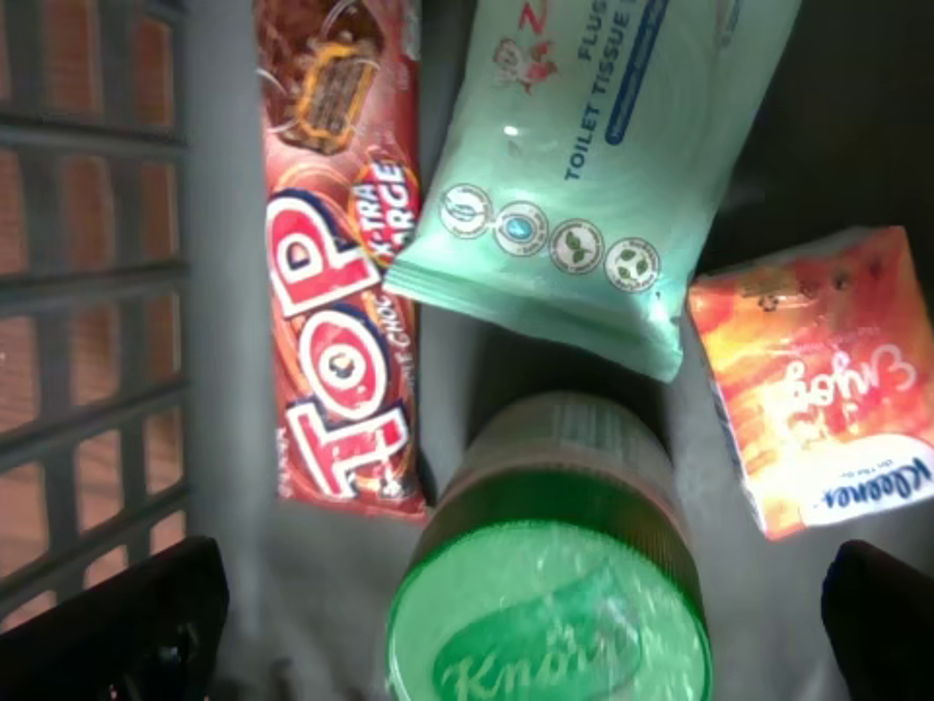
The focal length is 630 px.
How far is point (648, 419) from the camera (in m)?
0.194
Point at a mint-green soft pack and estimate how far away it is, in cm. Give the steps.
Location: (608, 104)
Edges: (457, 100), (725, 189)
Apparent span = √((725 − 457)² + (189 − 100)²) = 282 px
Physical span ≈ 7.2 cm
Depth = focal length × physical span / apparent span = 630 × 7.2 / 282 = 16.1 cm
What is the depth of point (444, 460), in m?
0.207
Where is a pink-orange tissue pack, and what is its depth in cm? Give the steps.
Location: (812, 324)
Edges: (791, 251), (866, 513)
Apparent span = √((866 − 791)² + (513 − 251)²) = 273 px
Physical span ≈ 7.1 cm
Depth = focal length × physical span / apparent span = 630 × 7.1 / 273 = 16.4 cm
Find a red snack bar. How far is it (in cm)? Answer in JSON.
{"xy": [335, 45], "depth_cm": 16.7}
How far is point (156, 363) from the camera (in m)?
0.181
